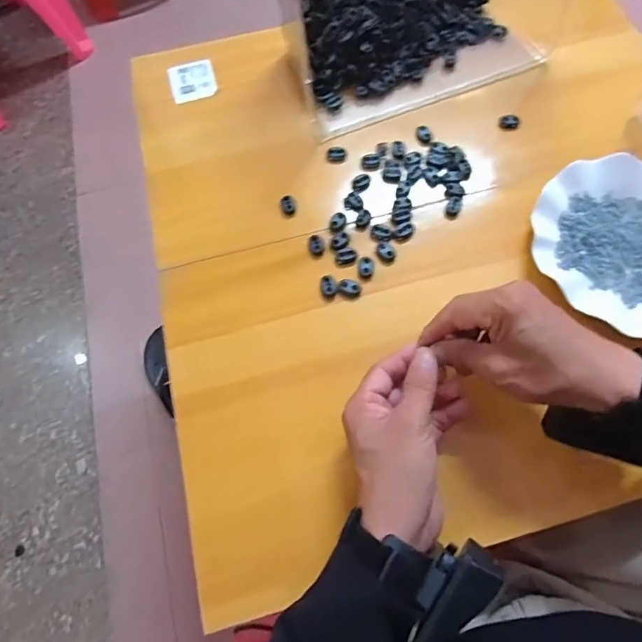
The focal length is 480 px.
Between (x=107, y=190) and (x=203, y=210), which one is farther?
(x=107, y=190)

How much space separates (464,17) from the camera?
54.7cm

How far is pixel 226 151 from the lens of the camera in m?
0.495

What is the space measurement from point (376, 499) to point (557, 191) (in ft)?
1.109

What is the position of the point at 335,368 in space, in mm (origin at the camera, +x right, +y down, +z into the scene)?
(14, 43, 457)

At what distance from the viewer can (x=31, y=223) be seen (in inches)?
42.53

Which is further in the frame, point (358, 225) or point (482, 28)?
point (482, 28)

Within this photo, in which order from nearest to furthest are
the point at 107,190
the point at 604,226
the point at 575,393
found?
the point at 575,393 < the point at 604,226 < the point at 107,190

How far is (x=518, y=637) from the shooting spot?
1.210ft

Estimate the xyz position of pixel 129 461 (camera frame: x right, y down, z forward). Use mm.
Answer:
(-356, 257, 922)

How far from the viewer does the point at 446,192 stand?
0.478 metres

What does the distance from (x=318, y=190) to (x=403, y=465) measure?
0.286m

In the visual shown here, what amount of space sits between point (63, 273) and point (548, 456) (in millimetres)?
973

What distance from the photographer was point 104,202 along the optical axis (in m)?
1.114

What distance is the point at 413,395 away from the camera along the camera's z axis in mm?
339

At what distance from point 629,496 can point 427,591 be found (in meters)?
0.191

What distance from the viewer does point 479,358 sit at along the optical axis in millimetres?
333

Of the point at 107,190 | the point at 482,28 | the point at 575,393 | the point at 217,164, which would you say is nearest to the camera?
the point at 575,393

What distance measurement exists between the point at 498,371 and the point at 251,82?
15.95 inches

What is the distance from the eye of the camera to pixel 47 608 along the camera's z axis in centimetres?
80.7

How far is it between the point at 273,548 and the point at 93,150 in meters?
1.112

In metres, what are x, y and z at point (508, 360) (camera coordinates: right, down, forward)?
(0.125, 0.025, 0.321)
